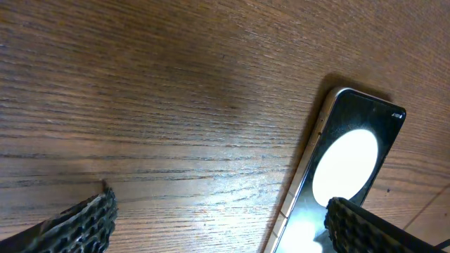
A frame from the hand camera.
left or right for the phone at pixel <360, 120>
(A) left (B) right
B
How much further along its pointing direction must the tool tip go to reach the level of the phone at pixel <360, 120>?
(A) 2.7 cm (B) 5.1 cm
B
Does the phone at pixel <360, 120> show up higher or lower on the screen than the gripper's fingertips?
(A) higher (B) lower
A
